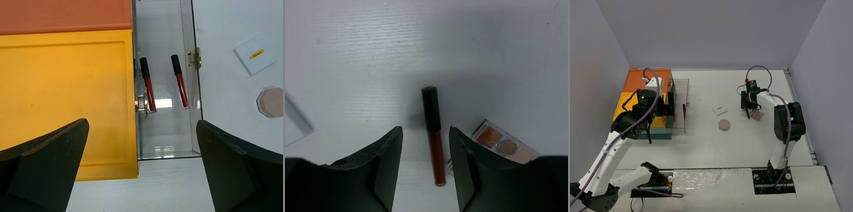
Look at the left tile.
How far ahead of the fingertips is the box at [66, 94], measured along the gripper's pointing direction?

About 2.0 inches, forward only.

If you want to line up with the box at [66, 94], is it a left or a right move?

Left for the box at [66, 94].

